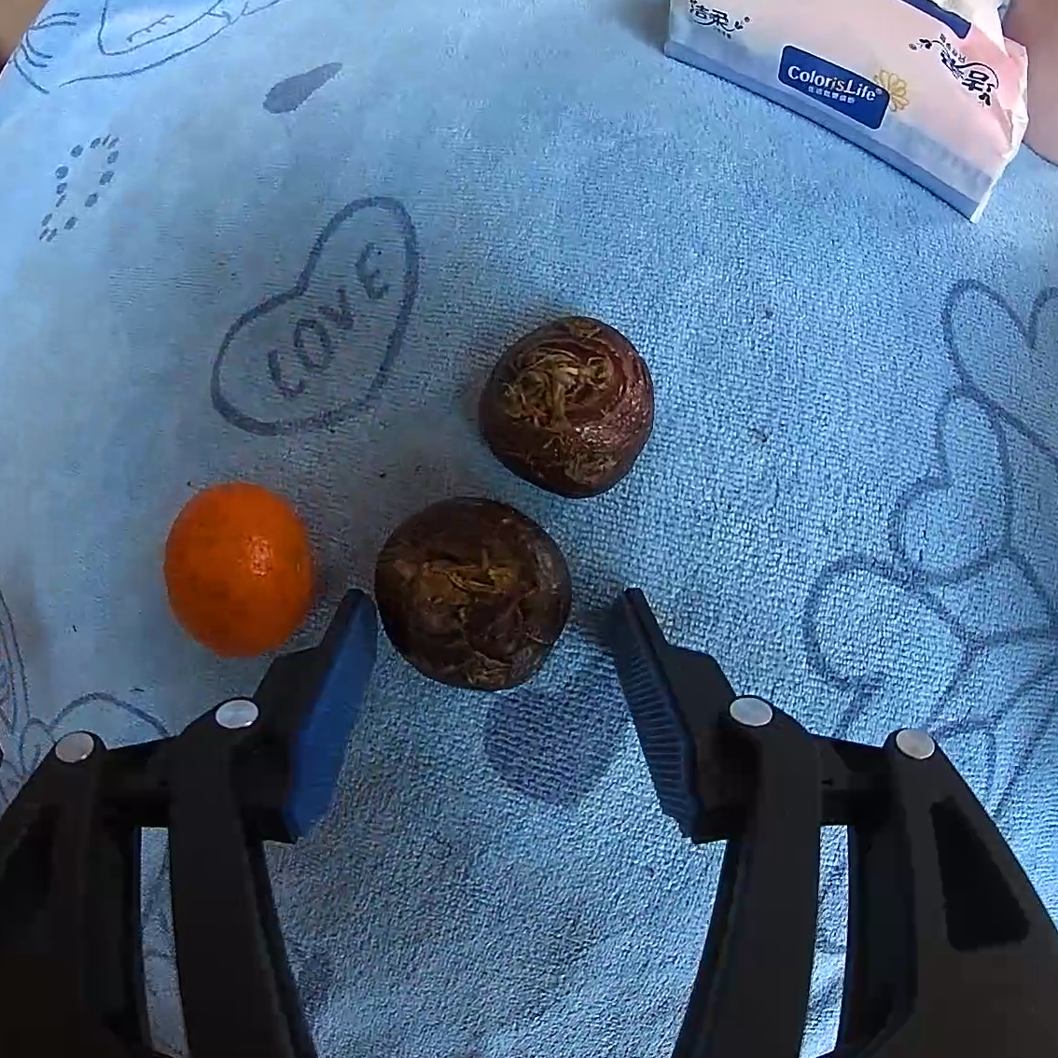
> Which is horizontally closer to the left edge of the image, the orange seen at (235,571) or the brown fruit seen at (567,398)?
the orange
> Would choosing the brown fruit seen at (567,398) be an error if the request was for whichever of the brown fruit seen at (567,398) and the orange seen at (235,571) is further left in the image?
yes
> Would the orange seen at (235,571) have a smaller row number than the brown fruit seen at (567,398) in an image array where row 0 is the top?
no
